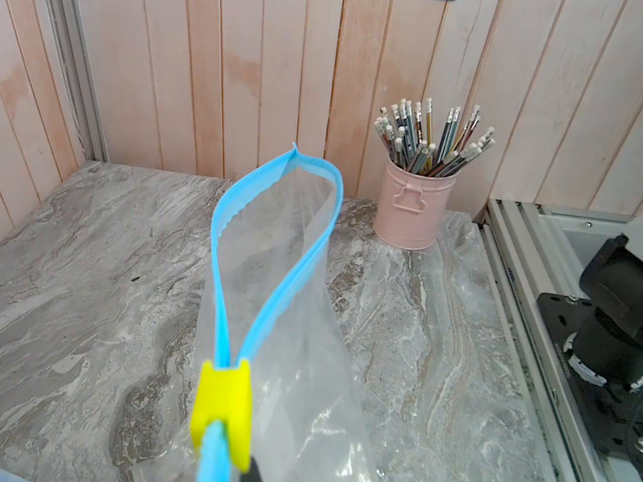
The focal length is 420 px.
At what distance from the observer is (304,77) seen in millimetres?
674

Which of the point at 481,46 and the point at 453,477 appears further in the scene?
the point at 481,46

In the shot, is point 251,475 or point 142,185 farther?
point 142,185

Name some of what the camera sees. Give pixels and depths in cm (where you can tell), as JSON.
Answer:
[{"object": "pink cup", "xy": [414, 209], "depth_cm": 61.3}, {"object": "yellow slider", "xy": [222, 411]}]

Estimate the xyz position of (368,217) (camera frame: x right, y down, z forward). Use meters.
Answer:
(0.066, -0.036, 0.703)

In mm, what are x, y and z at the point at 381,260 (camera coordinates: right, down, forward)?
(76, 26, 625)

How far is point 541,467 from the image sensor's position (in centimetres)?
43.7

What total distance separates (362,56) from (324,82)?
65 mm

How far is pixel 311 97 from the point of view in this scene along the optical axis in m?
0.69

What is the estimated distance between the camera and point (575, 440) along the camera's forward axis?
460mm

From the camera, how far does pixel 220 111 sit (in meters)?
0.71

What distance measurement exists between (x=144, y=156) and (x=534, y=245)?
0.66 m

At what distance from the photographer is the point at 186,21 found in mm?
626

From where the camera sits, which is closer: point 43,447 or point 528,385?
point 43,447

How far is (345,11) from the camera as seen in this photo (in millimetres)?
624

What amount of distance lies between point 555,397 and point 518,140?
0.38 metres

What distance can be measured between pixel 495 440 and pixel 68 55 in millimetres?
760

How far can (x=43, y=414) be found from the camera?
0.38 meters
